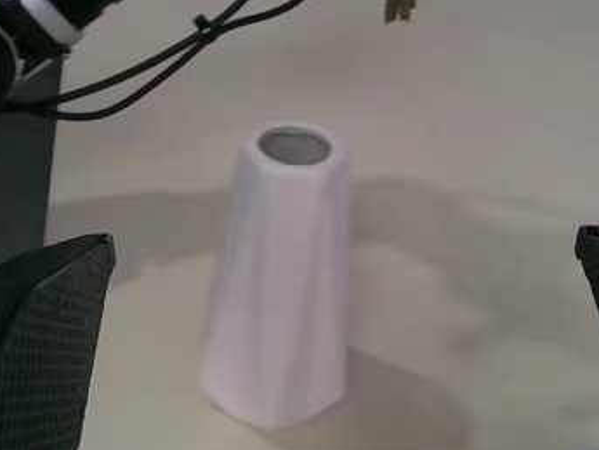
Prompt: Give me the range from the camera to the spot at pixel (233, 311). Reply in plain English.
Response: The spot at pixel (233, 311) has a depth from the camera of 12.1 inches.

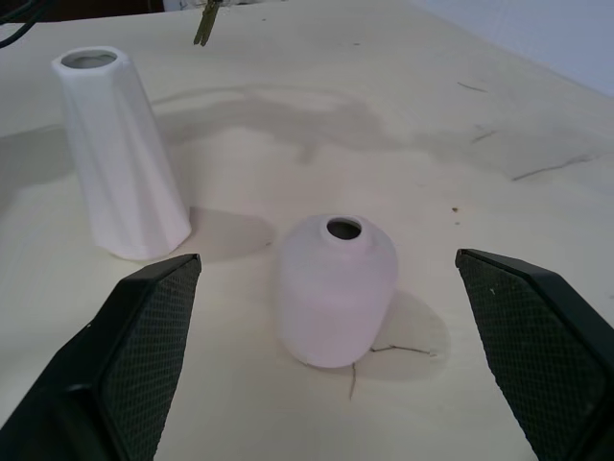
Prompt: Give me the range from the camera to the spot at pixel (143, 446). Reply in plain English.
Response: The spot at pixel (143, 446) has a depth from the camera of 2.6 inches.

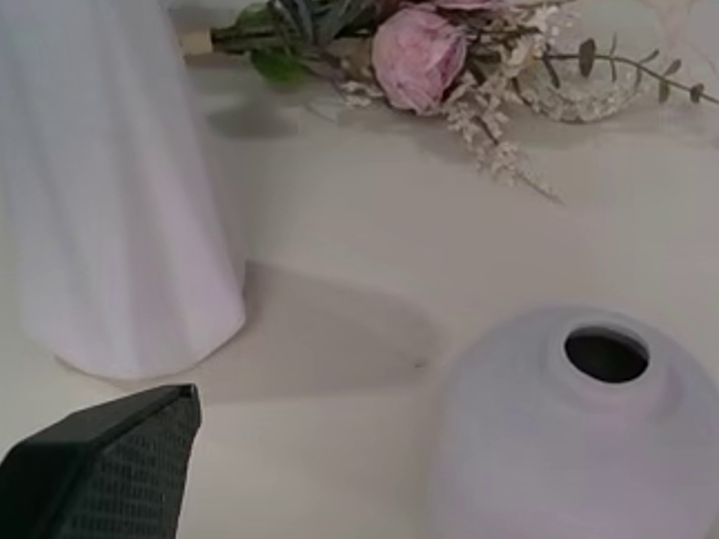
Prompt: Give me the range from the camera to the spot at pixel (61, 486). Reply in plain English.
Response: The spot at pixel (61, 486) has a depth from the camera of 2.8 inches.

